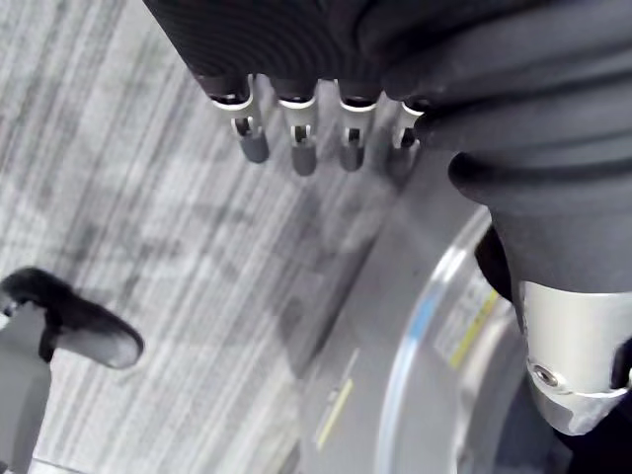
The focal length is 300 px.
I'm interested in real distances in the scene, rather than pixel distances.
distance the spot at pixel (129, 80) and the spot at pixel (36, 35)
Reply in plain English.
It comes to 11.6 cm.
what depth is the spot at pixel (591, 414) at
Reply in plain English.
It's 10.7 cm away.
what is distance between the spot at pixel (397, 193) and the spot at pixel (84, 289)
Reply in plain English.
That's roughly 48.0 cm.
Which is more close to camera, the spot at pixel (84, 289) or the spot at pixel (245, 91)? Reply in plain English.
The spot at pixel (245, 91), by the look of it.
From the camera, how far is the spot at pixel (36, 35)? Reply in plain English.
The camera is 35.3 cm from the spot at pixel (36, 35).
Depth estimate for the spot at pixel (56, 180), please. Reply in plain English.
It's roughly 39.2 cm from the lens.
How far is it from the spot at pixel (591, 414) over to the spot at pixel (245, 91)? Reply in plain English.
Close to 17.3 cm.
